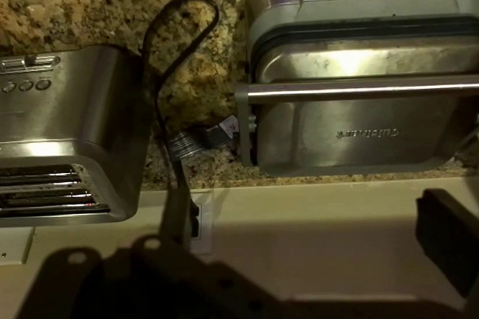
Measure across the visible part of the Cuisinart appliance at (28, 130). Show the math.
Actual size ≈ 24.1 cm
Opposite edges: (25, 55), (33, 225)
Apparent size = √((33 − 25)² + (225 − 55)²) = 170 px
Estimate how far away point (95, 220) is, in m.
0.613
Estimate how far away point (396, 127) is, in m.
0.532
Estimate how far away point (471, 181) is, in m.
0.706
